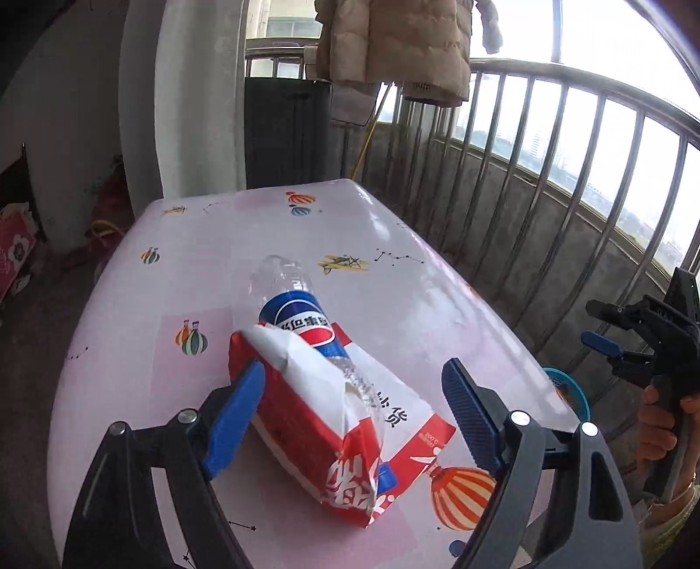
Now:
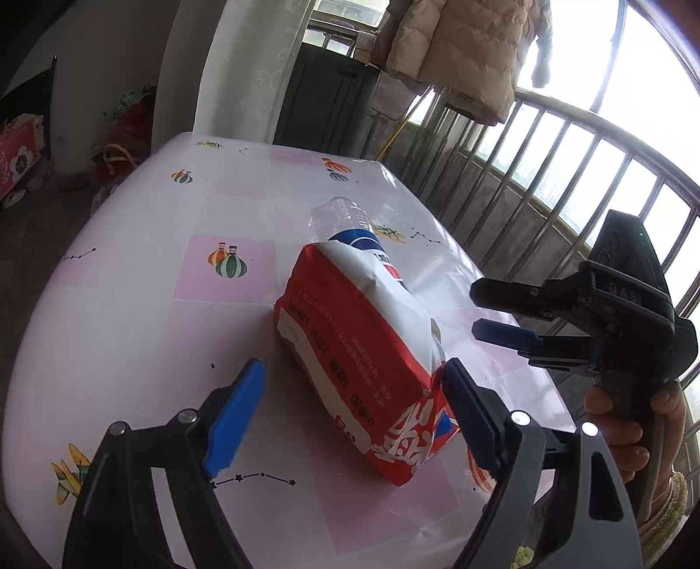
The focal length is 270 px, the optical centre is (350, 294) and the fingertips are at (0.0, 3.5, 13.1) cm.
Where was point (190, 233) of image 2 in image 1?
[160, 316]
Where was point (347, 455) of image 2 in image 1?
[305, 504]
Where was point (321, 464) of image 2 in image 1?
[279, 513]
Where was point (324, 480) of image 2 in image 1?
[283, 526]
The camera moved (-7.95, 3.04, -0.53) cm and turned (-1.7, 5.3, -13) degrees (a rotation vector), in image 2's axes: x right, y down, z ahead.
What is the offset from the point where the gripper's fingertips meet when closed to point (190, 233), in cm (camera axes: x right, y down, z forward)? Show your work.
Same point in image 1: (160, 316)
Lens distortion: too large to triangulate
Depth ≈ 25.1 cm
Right of the camera ≈ -17.3 cm
Down from the camera ≈ -6.7 cm
Offset = (right, down, depth) - fingertips = (-17.3, -6.7, 25.1) - (0.0, 3.5, 13.1) = (-17.3, -10.2, 12.0) cm
Between the fingers? no
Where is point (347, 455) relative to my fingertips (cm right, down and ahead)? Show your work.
Same point in image 1: (305, 504)
Lens distortion: too large to triangulate
Depth ≈ 15.3 cm
Right of the camera ≈ -0.2 cm
Down from the camera ≈ 10.4 cm
Offset = (right, down, depth) - fingertips = (-0.2, 10.4, 15.3) - (0.0, 3.5, 13.1) = (-0.2, 6.9, 2.2) cm
Between the fingers? no
